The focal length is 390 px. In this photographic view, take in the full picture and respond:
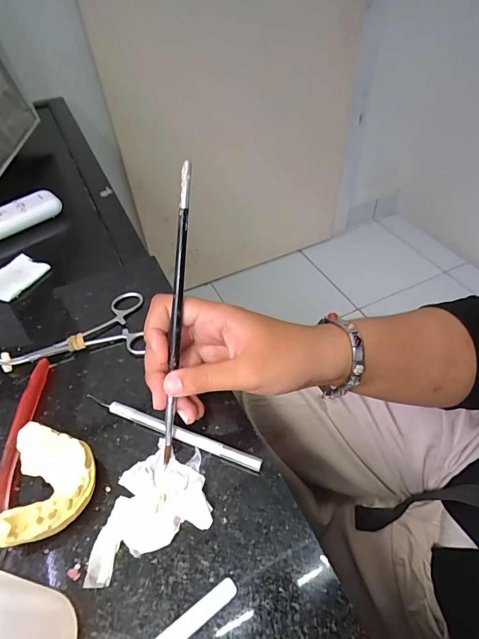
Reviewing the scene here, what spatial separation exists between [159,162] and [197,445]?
108.6cm

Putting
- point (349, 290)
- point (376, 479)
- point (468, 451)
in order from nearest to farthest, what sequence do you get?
point (468, 451) → point (376, 479) → point (349, 290)

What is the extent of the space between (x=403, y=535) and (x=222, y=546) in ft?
0.856

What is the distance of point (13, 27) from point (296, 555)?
1155 mm

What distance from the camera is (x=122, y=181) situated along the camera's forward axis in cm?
115.9

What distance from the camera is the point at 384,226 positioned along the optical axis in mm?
1672

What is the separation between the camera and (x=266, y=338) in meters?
0.241

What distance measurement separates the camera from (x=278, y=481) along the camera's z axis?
0.243 metres

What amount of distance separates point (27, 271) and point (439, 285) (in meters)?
1.445

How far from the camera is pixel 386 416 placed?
0.369 meters

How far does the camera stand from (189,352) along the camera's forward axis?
0.888ft

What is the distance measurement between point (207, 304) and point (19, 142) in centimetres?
52.3

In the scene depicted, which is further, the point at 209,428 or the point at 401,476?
the point at 401,476

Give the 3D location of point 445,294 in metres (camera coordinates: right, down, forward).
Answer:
(0.794, -0.096, 1.498)

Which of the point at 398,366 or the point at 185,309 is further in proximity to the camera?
the point at 398,366

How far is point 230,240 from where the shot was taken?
1.457m

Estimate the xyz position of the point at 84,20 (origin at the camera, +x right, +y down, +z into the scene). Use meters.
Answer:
(-0.340, -0.653, 0.850)

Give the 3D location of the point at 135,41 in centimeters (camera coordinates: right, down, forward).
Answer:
(-21.8, -58.3, 81.6)

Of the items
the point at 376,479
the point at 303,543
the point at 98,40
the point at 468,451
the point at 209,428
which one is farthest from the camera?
the point at 98,40

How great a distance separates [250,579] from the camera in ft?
0.686

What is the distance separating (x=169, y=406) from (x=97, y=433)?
6.4cm

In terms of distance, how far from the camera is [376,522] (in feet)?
1.335

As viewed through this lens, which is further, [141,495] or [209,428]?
[209,428]
